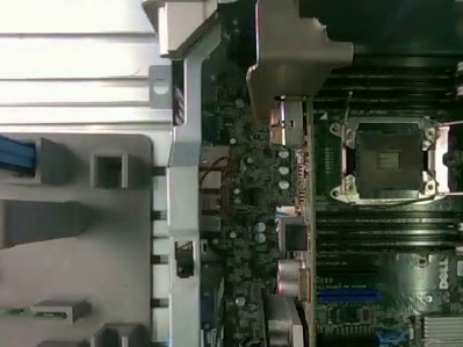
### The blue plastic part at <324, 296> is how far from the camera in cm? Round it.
40

